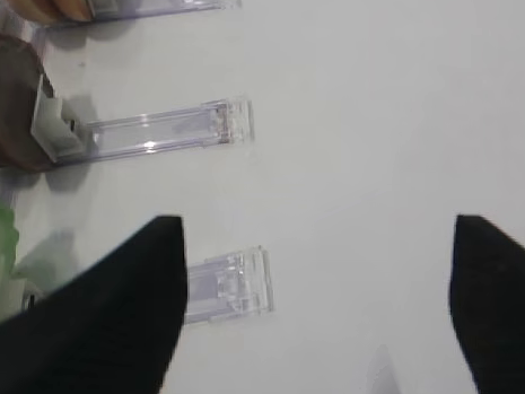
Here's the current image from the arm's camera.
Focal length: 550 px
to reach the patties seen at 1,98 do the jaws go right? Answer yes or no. No
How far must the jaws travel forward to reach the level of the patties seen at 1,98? 8.5 in
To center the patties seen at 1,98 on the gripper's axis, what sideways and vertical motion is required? 7.5 in left / 1.3 in down
